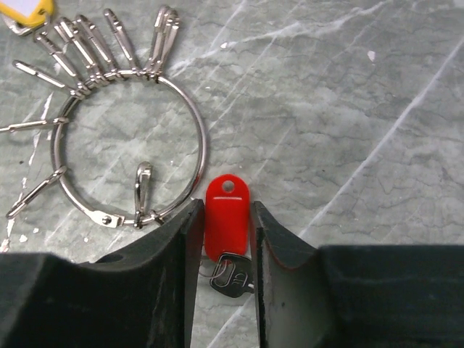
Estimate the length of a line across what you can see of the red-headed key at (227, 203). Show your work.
True size ≈ 4.0 cm
Endpoints: (226, 252), (228, 174)
Size in pixels = √((228 − 226)² + (252 − 174)²) = 78 px
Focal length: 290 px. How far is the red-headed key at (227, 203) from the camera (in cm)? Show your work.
Distance = focal length × true size ÷ size in pixels = 290 × 4.0 ÷ 78 = 14.9 cm
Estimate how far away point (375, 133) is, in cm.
15.1
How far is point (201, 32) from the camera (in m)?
0.154
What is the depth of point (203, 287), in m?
0.154
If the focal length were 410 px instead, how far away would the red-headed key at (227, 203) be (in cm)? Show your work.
Distance = focal length × true size ÷ size in pixels = 410 × 4.0 ÷ 78 = 21.0 cm
